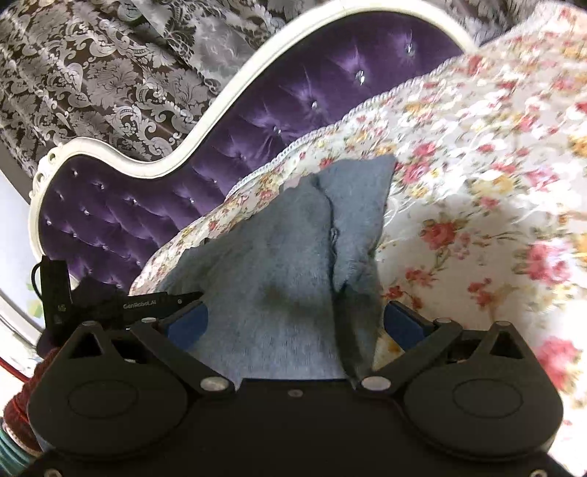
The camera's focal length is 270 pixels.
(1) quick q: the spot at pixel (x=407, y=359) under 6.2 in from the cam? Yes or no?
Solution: Yes
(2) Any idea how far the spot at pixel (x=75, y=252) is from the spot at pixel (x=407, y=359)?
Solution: About 36.4 in
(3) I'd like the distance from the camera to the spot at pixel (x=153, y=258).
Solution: About 23.7 in
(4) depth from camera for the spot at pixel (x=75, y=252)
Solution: About 25.3 in
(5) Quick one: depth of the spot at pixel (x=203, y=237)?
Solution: About 18.6 in
